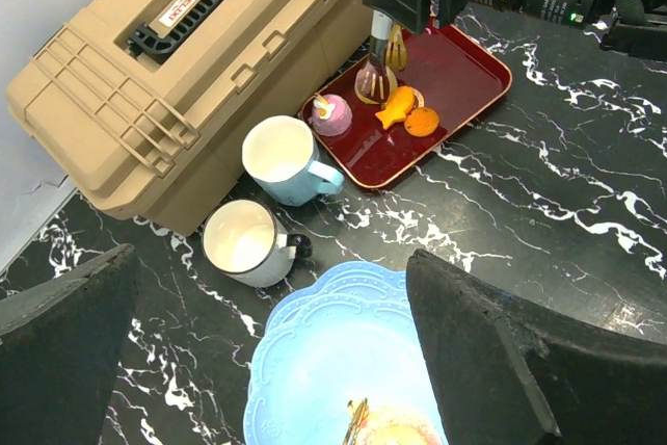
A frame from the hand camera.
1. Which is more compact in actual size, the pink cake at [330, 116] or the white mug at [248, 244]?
pink cake
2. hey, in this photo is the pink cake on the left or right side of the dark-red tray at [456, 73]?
left
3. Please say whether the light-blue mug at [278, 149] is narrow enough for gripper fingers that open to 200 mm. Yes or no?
Yes
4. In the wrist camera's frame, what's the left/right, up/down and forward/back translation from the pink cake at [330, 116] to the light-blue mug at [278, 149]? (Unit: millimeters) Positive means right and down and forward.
[-68, +51, -82]
